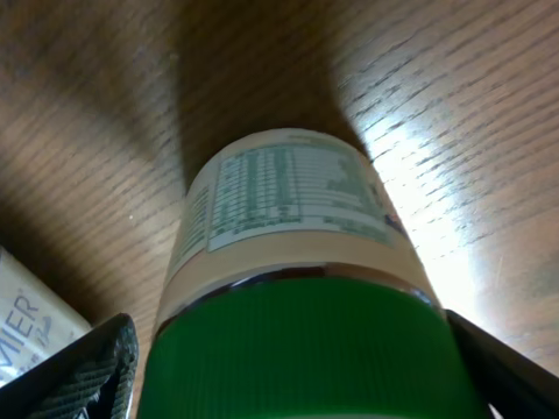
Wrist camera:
[INFO] the green cap fingertip range: 4 cm.
